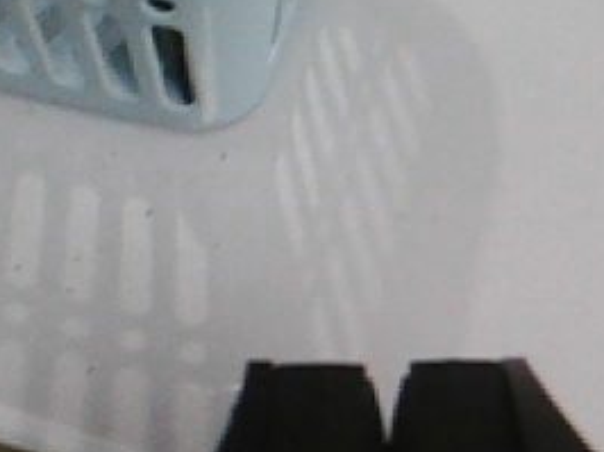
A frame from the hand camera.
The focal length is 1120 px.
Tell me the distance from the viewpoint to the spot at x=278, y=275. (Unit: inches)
15.2 in
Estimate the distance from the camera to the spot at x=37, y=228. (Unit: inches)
15.5 in
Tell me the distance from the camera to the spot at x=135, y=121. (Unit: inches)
16.1 in
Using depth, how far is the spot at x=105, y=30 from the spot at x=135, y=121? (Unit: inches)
2.2 in
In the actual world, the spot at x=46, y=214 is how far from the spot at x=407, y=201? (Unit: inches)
5.0 in
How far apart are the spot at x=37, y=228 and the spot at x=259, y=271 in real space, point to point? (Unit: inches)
3.1 in
